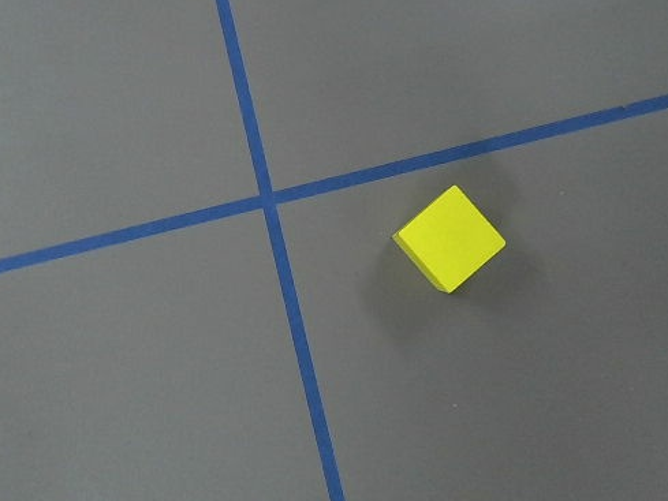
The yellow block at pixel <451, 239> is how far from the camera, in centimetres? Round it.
Close to 41 cm.
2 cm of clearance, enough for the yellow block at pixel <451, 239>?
Nope.
